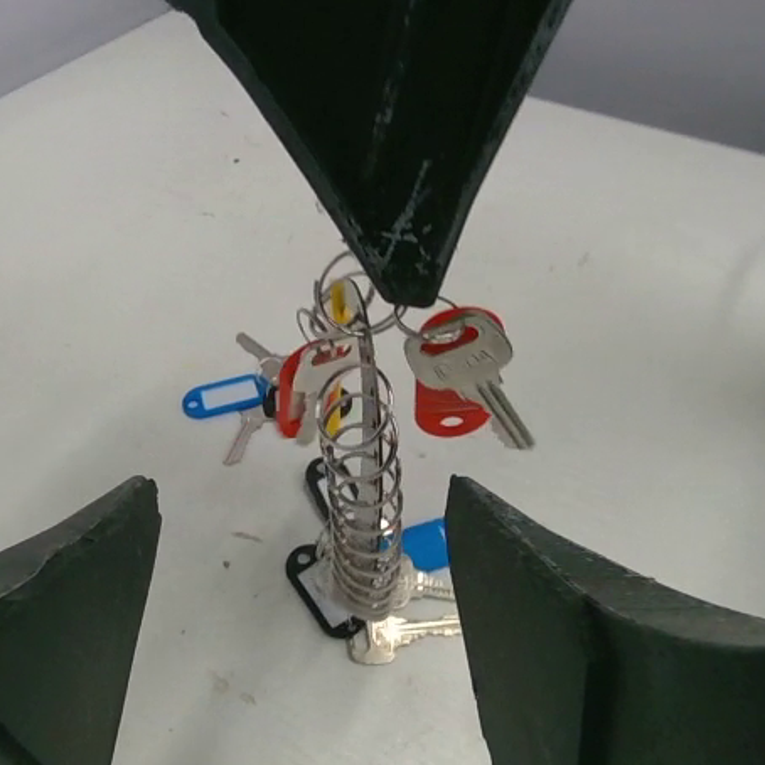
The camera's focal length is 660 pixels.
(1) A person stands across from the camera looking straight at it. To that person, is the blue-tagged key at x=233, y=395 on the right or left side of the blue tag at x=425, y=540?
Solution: Right
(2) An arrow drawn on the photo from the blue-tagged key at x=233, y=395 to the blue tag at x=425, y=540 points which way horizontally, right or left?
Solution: Right
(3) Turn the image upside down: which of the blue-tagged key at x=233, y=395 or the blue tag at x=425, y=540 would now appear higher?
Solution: The blue tag
